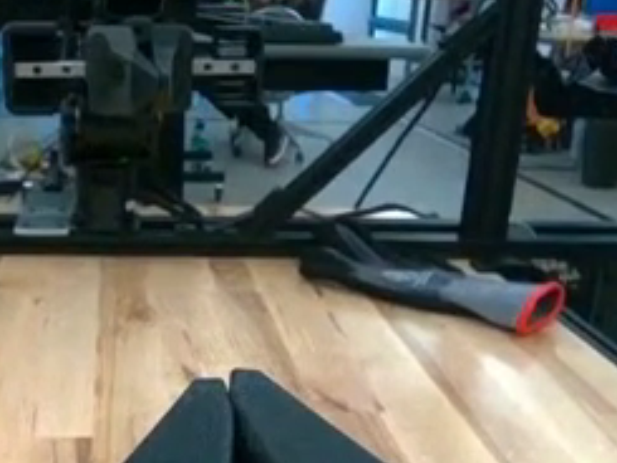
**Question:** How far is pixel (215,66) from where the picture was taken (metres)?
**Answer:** Roughly 0.599 m.

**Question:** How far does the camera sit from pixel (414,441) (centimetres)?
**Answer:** Its depth is about 48.1 cm.

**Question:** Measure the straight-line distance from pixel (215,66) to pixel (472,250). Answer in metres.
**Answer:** 0.346 m or so.

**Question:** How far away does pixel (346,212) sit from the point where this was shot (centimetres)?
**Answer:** Roughly 86.5 cm from the viewpoint.

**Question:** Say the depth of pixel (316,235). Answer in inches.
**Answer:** Depth: 30.9 in.

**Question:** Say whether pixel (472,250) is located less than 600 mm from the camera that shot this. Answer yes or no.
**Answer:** No.

